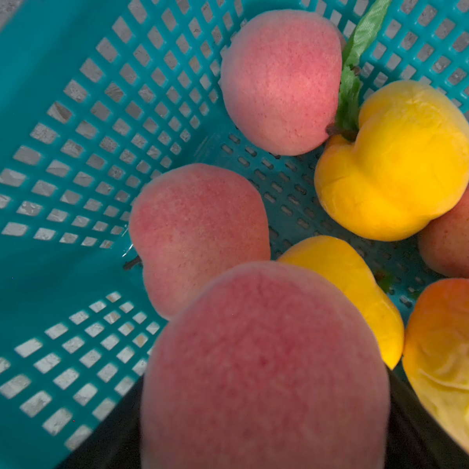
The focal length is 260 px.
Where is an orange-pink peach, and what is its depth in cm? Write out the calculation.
Location: (198, 223)
Edge pixels: (142, 260), (257, 191)
Size in the image = √((257 - 142)² + (260 - 191)²) = 134 px
Real size ≈ 6.4 cm
Depth = focal length · real size / size in the image = 260 · 6.4 / 134 = 12.4 cm
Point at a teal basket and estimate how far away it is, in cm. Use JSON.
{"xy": [86, 105], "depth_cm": 11.7}
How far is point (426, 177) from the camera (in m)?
0.120
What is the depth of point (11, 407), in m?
0.094
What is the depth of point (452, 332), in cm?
10.6
